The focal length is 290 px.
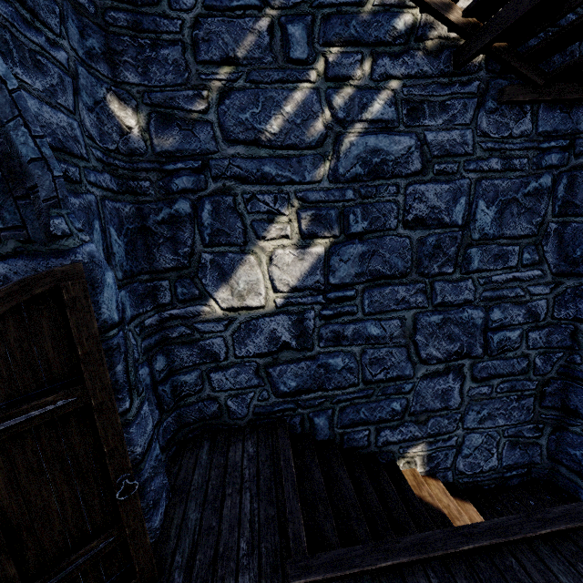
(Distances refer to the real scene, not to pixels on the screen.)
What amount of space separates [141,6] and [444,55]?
10.9ft

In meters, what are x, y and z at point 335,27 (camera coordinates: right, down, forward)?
(0.48, -2.89, 3.20)

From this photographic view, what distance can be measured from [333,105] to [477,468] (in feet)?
19.4

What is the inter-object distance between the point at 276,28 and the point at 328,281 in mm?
2857

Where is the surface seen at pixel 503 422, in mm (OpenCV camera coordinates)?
(3406, 2102, 4688)

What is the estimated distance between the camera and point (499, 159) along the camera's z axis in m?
3.74

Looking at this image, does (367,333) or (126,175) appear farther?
(367,333)

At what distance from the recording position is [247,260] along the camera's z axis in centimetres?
363

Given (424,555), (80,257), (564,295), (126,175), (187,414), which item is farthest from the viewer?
(564,295)

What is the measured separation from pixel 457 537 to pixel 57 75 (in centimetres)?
494

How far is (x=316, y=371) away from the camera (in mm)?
4082

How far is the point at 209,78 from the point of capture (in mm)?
3156

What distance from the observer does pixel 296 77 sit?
3.26 metres

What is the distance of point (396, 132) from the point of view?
3514 millimetres

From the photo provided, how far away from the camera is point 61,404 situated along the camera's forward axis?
1.81 metres

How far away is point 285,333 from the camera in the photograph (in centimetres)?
391

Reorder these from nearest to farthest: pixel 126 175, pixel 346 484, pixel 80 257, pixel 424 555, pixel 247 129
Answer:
1. pixel 80 257
2. pixel 424 555
3. pixel 126 175
4. pixel 247 129
5. pixel 346 484

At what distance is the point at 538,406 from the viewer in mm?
4707

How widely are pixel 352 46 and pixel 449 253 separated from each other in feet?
9.01

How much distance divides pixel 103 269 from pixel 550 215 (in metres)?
5.34

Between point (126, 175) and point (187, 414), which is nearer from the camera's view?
point (126, 175)

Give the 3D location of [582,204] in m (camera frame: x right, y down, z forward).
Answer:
(3.93, -1.18, 3.94)

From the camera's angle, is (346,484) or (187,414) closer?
(346,484)
